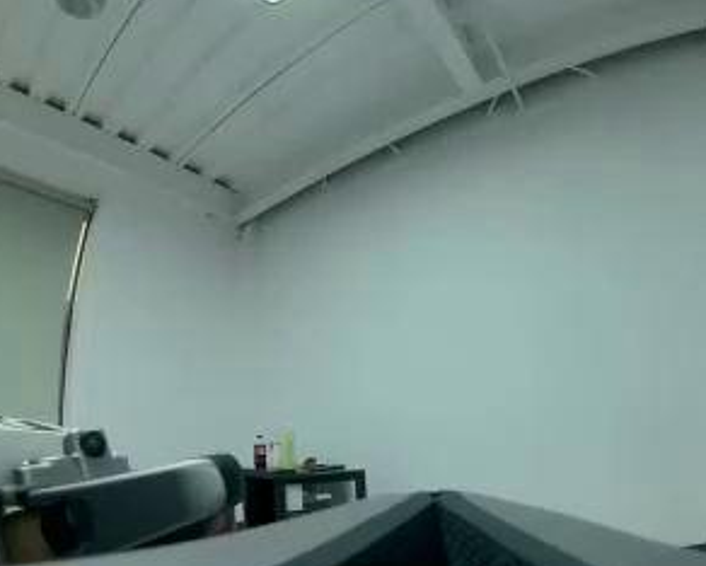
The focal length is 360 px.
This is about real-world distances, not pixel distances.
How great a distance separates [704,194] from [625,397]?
0.872m

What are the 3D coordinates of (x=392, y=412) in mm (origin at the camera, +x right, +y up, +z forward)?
(177, -624, 1692)

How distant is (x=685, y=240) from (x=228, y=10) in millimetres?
2139

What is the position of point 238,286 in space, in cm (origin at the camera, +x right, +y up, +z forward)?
(-83.8, -2.1, 270.8)

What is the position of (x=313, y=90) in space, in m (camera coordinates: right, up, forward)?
(-0.242, 1.024, 1.896)

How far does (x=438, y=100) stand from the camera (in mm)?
1719

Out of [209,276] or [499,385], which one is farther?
[209,276]

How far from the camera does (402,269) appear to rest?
1871mm

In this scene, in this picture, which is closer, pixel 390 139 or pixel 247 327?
pixel 390 139

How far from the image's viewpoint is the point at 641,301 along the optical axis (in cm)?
107.5

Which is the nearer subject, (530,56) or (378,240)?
(530,56)

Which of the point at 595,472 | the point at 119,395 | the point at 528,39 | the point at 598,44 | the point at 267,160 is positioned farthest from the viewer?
the point at 267,160

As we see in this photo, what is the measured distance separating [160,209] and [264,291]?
0.881 meters

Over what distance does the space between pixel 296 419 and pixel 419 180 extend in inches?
61.13

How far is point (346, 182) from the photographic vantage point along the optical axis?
2.342 metres

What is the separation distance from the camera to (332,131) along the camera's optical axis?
2167mm

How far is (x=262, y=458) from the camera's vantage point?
5.656 ft

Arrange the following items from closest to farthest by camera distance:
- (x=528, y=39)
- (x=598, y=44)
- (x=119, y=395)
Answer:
(x=598, y=44), (x=528, y=39), (x=119, y=395)

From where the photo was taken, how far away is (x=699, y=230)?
97.4cm

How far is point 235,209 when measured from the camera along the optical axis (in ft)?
8.864

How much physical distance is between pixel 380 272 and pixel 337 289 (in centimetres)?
31.8

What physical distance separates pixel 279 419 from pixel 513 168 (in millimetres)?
1968

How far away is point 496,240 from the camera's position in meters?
1.555
